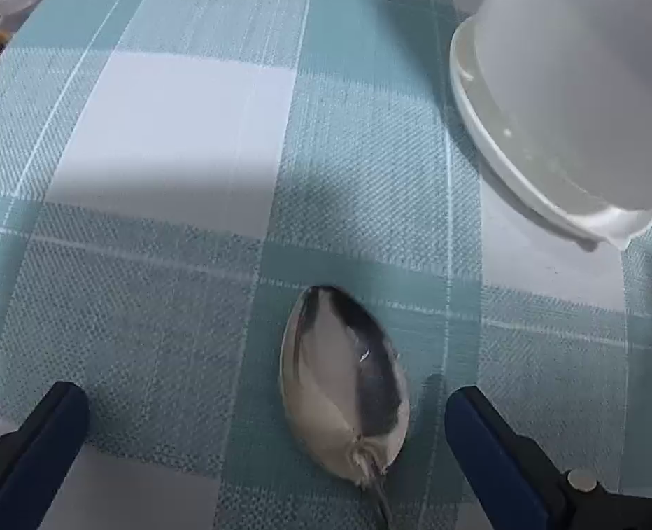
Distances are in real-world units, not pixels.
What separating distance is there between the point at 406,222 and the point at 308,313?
0.047m

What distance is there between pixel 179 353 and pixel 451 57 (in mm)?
144

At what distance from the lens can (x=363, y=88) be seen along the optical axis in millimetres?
156

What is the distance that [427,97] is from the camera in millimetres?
160

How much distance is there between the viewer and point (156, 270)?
4.67 inches

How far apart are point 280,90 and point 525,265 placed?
0.108 meters

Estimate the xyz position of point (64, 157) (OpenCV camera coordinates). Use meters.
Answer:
(-0.088, -0.038, 0.125)

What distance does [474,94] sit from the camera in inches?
5.50

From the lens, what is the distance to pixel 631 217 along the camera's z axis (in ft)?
0.443

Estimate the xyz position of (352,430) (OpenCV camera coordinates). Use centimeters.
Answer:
(0.8, 4.3, 10.7)

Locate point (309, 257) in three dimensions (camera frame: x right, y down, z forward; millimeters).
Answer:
(-5, -2, 129)

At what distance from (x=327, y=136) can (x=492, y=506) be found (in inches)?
4.82

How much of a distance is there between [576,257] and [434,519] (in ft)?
0.353

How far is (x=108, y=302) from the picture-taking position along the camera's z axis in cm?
11.3

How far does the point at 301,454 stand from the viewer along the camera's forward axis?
0.361ft

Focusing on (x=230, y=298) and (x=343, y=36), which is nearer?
(x=230, y=298)

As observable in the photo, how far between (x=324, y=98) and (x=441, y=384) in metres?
0.106

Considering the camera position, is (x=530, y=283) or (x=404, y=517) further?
(x=530, y=283)

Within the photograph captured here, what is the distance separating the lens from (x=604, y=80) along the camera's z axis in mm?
89

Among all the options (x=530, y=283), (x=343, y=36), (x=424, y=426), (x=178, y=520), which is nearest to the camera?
(x=178, y=520)

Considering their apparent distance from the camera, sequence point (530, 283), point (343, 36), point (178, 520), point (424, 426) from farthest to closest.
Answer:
point (343, 36) > point (530, 283) > point (424, 426) > point (178, 520)

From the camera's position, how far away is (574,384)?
13.2cm

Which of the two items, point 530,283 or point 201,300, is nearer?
point 201,300
